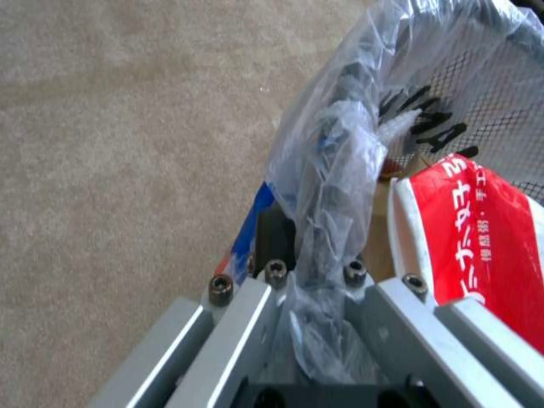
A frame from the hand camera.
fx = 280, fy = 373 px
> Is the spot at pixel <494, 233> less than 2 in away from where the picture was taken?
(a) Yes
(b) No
b
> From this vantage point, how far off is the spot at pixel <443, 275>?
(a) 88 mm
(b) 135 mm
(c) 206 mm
b
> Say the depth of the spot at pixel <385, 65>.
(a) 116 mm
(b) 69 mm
a
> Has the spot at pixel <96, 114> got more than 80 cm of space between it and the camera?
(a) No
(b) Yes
a
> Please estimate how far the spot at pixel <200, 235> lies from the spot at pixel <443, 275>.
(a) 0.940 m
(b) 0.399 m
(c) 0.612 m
b
